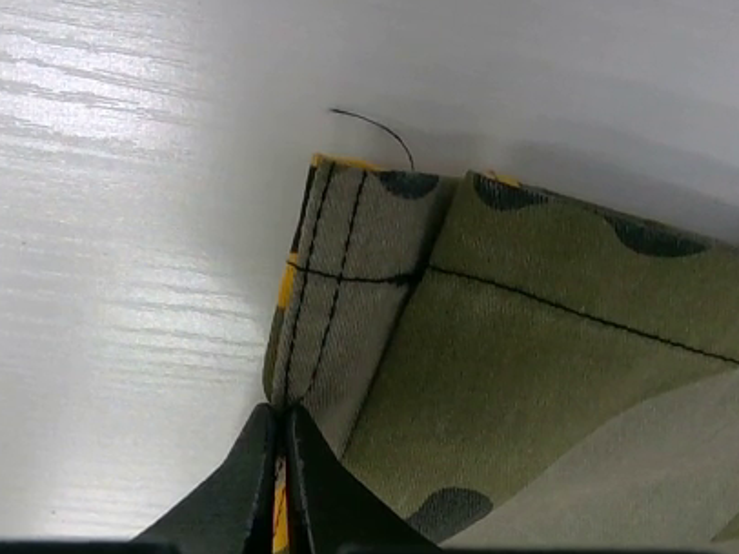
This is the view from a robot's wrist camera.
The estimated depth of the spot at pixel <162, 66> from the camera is 13.2 cm.
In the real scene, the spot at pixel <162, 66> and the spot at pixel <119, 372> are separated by 7.0 cm, point to point.
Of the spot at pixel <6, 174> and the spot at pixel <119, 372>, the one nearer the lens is the spot at pixel <6, 174>.
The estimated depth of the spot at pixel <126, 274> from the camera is 15.0 cm.
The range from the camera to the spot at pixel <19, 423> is 16.5 cm.
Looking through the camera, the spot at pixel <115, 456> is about 17.2 cm away.
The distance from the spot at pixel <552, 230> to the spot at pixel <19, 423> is 13.1 cm.
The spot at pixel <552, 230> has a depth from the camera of 15.3 cm.
